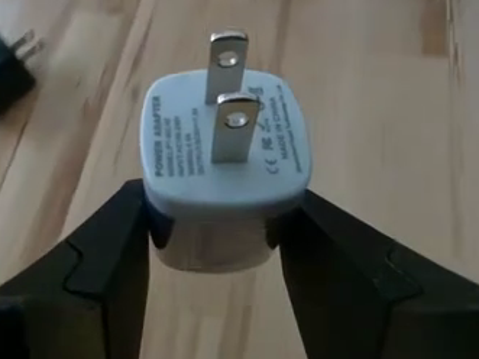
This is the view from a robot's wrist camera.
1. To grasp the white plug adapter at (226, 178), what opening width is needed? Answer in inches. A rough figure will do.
1
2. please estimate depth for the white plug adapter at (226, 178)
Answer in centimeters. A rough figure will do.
8
